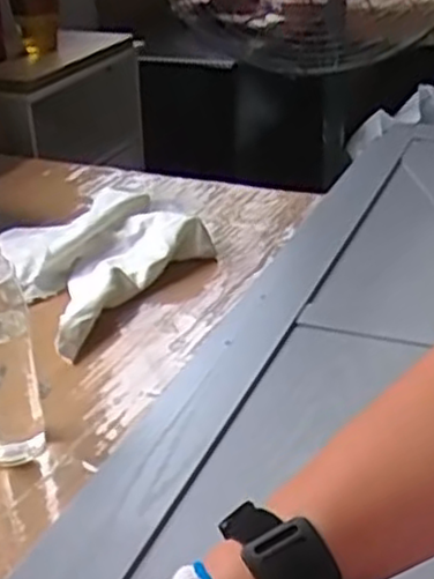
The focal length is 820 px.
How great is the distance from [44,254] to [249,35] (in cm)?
122.0

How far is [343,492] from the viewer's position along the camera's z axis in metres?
0.365

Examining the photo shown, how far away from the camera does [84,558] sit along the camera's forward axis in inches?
20.14

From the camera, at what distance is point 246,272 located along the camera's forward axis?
936 millimetres

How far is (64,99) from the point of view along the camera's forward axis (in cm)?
153.9

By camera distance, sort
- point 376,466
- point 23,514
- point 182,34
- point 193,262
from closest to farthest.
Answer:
point 376,466, point 23,514, point 193,262, point 182,34

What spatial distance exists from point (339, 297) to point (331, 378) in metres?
0.148

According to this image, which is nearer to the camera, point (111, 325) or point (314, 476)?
point (314, 476)

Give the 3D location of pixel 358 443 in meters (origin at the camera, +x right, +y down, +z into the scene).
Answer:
(0.066, 0.072, 0.383)

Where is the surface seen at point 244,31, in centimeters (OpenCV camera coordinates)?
(5.7, -57.8, 199.0)

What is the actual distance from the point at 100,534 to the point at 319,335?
30.7 cm

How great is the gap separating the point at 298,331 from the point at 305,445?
170 mm

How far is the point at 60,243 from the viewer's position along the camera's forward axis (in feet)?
3.066

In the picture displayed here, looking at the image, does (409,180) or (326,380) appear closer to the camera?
(326,380)

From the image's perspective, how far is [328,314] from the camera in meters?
0.788

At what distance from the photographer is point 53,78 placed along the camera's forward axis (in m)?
1.479

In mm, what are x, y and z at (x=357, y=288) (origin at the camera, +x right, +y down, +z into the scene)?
(138, 1, 835)

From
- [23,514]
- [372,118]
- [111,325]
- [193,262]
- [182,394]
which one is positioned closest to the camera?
[23,514]

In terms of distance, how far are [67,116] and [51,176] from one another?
347 millimetres

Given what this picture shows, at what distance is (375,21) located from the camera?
248.6 cm

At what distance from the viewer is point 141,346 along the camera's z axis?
795 mm

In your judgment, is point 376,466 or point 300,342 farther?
point 300,342

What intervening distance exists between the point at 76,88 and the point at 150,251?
741 millimetres
